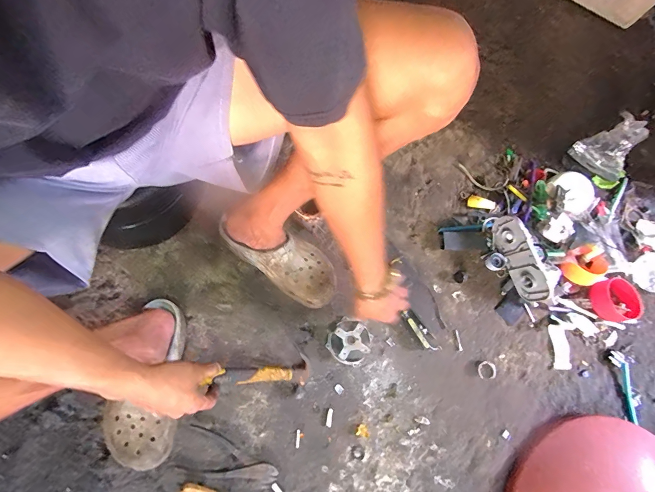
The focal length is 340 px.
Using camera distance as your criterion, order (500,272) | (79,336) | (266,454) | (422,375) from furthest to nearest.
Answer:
(500,272) > (422,375) > (266,454) > (79,336)

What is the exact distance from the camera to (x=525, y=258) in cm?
69.4

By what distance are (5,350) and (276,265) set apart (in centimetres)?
38.7

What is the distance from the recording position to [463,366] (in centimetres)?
68.0

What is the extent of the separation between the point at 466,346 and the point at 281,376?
382mm

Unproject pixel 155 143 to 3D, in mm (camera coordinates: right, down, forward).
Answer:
(-211, -126, 417)

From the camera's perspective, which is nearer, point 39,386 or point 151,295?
point 39,386

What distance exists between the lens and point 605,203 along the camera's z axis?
0.79 metres

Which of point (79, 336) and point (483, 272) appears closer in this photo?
point (79, 336)

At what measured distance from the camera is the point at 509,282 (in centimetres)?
73.8

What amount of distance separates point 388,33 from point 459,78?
82mm

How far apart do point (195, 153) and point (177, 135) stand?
0.04 metres

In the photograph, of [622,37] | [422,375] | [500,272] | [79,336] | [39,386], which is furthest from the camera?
[622,37]

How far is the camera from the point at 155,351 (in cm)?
55.2

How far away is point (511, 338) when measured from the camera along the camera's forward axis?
71.0 centimetres

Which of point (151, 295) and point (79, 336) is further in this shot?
point (151, 295)

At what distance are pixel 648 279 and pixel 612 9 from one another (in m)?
0.70

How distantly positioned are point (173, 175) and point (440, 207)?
562 millimetres

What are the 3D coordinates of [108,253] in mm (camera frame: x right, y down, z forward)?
(-430, 15, 666)

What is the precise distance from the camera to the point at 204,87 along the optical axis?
1.347 ft

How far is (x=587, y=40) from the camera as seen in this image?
95.3 cm

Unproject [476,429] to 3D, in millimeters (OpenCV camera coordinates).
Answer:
(282, 347, 642)

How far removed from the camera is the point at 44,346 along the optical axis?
323 mm
